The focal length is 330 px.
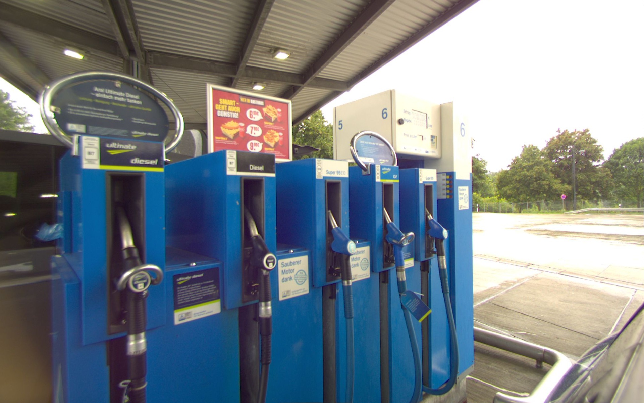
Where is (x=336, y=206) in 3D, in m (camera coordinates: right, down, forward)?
(0.11, 0.05, 2.02)

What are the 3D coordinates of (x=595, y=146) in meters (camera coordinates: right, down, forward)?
(39.24, -6.94, 46.97)

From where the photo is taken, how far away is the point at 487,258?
28.4 ft

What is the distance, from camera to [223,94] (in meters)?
1.49

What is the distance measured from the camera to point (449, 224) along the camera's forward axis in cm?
2015

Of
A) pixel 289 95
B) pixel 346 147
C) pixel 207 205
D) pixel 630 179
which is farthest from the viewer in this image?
pixel 630 179

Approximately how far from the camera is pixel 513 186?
52.5 meters

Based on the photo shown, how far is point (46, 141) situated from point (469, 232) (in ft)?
51.9

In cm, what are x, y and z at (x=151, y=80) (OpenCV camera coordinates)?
(-51, -35, 103)

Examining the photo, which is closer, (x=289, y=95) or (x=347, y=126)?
(x=289, y=95)

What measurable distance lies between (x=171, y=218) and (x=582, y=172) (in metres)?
60.0

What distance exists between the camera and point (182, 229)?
7.53 ft

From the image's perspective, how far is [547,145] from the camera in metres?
52.3

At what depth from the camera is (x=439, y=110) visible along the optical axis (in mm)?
2100

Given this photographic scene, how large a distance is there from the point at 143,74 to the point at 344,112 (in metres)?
1.40

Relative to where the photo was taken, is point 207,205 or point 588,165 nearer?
point 207,205

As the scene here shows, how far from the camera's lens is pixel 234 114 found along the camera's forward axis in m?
1.52

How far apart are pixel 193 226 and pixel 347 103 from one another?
1355mm

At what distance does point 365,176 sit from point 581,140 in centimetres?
5981

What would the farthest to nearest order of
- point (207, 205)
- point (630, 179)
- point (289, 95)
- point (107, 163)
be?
point (630, 179) → point (207, 205) → point (107, 163) → point (289, 95)

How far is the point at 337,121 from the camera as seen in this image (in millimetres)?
2277

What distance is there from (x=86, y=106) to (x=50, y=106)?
3.76 feet

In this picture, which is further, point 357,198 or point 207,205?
point 207,205
